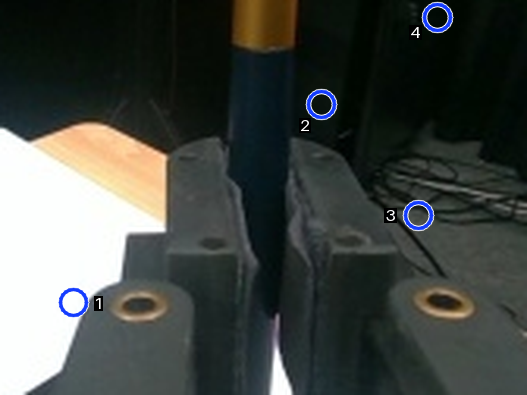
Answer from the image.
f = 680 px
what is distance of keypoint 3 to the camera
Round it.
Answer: 1.9 meters
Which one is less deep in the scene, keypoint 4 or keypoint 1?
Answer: keypoint 1
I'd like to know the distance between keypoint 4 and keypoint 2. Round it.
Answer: 0.4 meters
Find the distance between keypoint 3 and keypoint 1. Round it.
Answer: 1.6 meters
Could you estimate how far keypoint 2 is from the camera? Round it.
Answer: 1.7 meters
